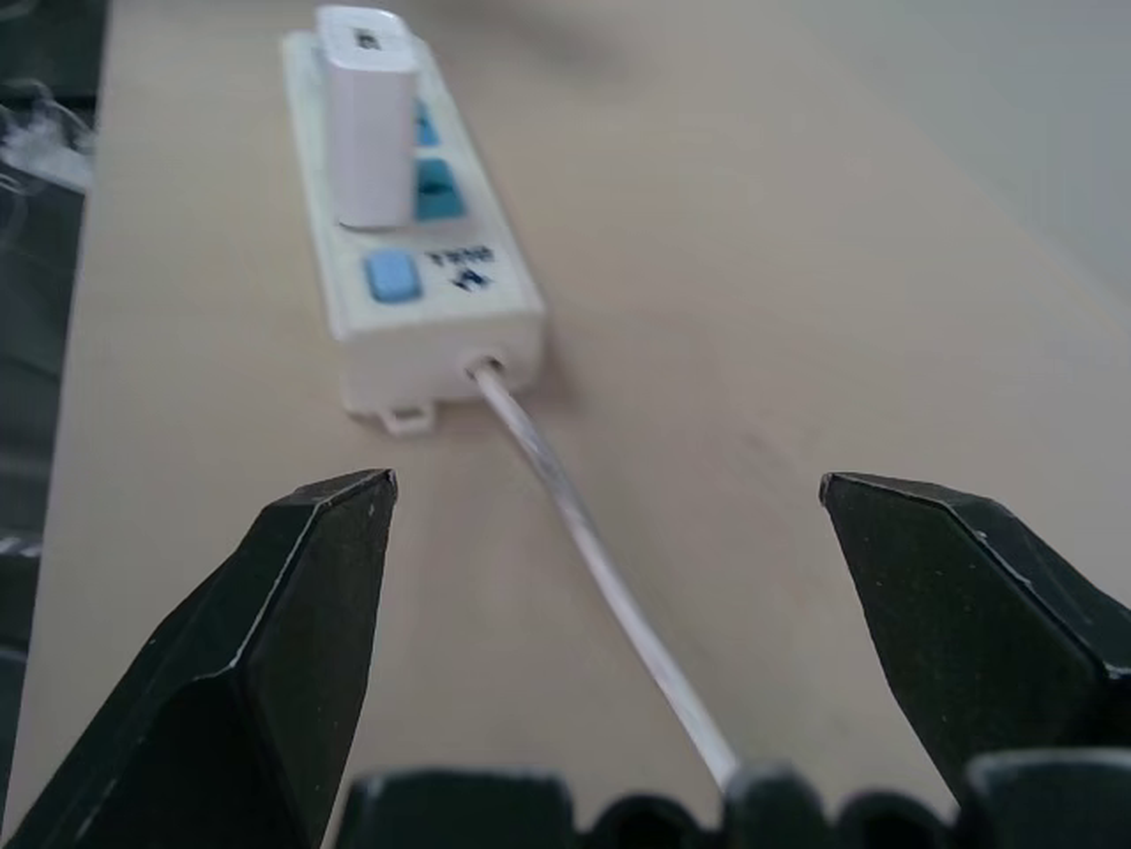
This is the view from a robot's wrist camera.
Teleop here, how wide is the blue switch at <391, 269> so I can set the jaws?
Approximately 1.4 cm
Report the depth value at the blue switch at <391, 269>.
Approximately 20.1 cm
